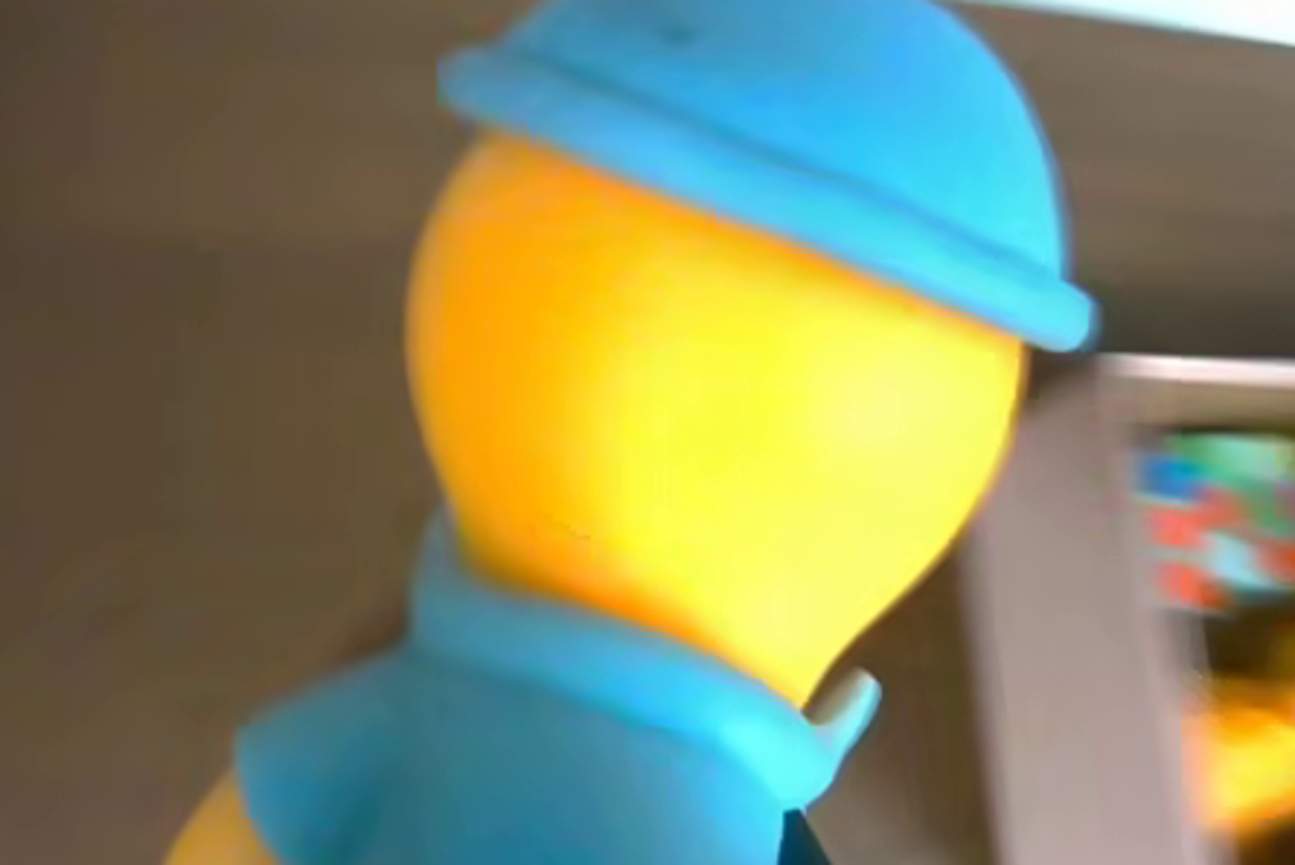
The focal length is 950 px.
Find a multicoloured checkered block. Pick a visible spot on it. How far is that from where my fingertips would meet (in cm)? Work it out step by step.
Where the fingertips would meet: at (709, 841), depth ≈ 9.5 cm
Multicoloured checkered block: at (1244, 505), depth ≈ 33.0 cm
Ahead = object depth − fingertip depth = 33.0 − 9.5 = 23.5 cm
Right of the fingertips ≈ 18.6 cm
Down from the fingertips ≈ -3.4 cm
Total distance = √(ahead² + right² + down²) = √(23.5² + 18.6² + (-3.4)²) = 30.2 cm
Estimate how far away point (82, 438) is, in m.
0.293
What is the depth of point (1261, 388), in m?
0.298
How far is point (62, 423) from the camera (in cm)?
29.2
